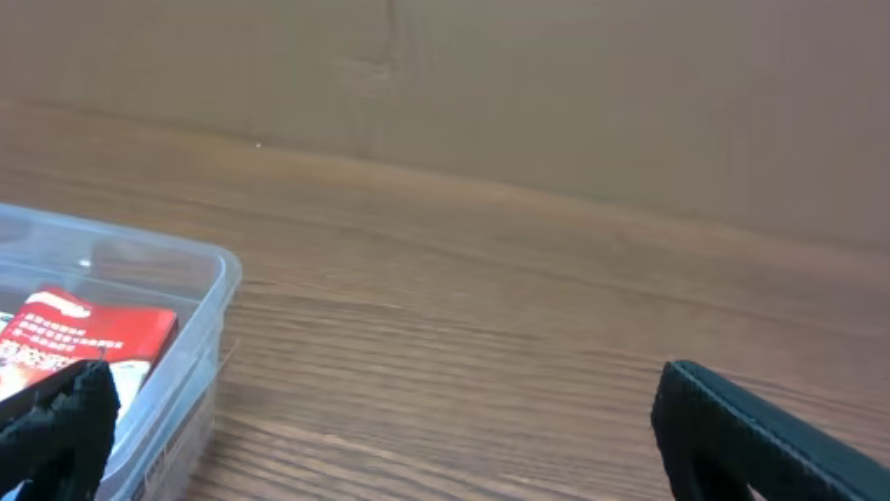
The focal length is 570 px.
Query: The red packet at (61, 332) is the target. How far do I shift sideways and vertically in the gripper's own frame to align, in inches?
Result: left: 5.7 in, down: 3.8 in
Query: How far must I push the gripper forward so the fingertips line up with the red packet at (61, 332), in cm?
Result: 13.2 cm
